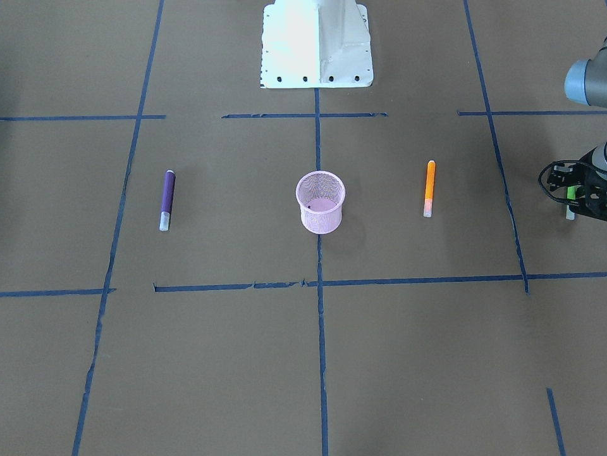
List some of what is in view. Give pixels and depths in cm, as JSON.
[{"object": "orange highlighter pen", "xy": [430, 189], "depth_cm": 92.1}, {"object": "purple highlighter pen", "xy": [169, 182], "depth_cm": 90.1}]
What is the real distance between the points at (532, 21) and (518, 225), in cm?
60.1
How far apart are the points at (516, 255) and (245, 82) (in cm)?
71.8
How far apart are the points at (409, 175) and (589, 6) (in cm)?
75.8
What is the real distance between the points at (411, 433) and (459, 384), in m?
0.122
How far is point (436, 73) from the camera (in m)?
1.065
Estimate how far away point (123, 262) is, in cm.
83.8
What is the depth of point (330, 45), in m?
1.014
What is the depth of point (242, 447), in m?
0.721
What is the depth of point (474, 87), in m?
1.056
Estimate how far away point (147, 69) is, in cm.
102.5
